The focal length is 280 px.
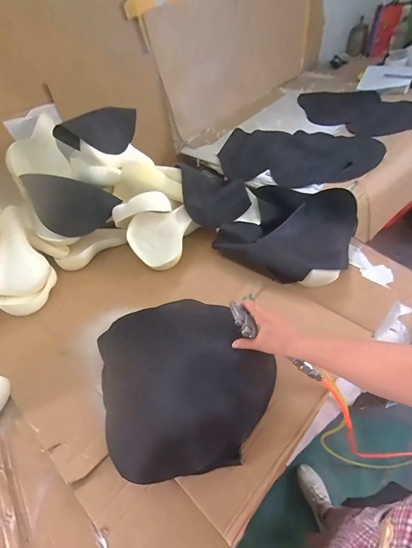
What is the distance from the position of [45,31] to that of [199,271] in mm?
891

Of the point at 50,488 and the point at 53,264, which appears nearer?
the point at 50,488

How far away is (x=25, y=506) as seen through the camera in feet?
1.688

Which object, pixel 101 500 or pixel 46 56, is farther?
pixel 46 56

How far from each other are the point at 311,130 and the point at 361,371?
1.085 metres

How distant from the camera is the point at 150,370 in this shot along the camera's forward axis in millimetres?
563

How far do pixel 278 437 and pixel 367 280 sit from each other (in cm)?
50.5

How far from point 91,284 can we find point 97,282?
0.063 ft

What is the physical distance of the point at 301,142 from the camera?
1122 millimetres

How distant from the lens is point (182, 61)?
1.250 metres

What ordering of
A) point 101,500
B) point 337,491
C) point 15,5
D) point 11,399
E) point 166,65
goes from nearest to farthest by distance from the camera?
point 101,500 < point 11,399 < point 15,5 < point 337,491 < point 166,65

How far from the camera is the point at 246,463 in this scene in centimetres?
51.7

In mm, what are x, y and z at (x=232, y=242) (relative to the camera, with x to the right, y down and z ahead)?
(82, -89, 875)

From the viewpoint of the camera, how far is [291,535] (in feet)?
3.028

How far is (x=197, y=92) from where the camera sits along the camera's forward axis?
1.350 metres

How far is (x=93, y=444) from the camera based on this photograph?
57.5 cm

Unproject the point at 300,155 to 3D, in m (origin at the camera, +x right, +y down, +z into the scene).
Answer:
(0.340, -0.416, 1.063)

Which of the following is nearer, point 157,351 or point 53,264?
point 157,351

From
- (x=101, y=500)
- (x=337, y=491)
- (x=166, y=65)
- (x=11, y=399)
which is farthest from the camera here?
(x=166, y=65)

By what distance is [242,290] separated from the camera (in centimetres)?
82.7

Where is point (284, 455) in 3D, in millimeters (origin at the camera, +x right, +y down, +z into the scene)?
(155, 362, 524)

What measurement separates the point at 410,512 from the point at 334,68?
6.022 ft

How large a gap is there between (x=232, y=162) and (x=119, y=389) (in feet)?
3.108
